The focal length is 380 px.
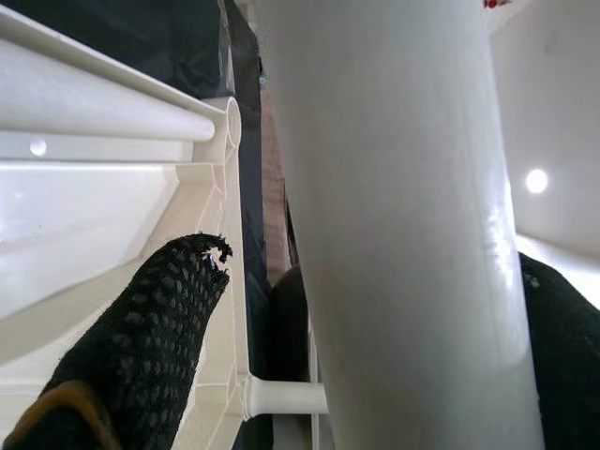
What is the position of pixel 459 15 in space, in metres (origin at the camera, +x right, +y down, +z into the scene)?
(0.023, -0.029, 0.054)

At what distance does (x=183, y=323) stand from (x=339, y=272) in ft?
0.101

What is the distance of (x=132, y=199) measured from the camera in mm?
261

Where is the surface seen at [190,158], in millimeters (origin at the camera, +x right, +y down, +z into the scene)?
(-101, -57, 350)

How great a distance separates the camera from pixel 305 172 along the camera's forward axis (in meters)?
0.061

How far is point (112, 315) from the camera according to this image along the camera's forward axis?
2.45 inches

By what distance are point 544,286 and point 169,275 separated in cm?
6.9

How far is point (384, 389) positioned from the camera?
0.060 metres

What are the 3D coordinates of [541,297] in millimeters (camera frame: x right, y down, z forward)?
(44, 14, 68)

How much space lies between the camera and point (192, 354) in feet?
0.236

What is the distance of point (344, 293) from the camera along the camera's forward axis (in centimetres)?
6.1

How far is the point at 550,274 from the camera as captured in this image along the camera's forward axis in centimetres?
7.1

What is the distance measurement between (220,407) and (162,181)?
9.04 inches

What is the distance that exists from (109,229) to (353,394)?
0.708ft

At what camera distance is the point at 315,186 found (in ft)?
0.198

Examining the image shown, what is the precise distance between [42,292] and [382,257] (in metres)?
0.188

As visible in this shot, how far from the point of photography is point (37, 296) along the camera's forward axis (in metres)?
0.180
